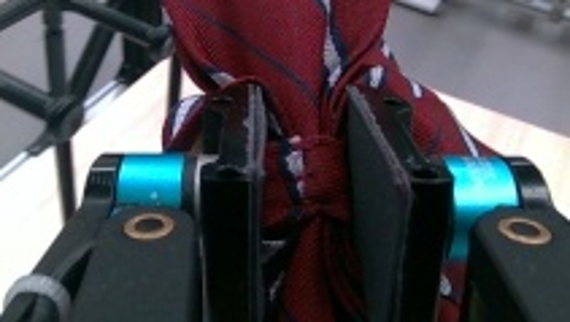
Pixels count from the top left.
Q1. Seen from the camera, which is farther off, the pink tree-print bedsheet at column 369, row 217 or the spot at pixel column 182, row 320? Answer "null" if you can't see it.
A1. null

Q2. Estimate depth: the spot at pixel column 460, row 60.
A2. About 172.4 cm.

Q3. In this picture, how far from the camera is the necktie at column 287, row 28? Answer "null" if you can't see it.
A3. About 10.8 cm.

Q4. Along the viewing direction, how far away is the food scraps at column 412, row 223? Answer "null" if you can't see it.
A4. null

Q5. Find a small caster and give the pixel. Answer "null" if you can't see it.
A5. null

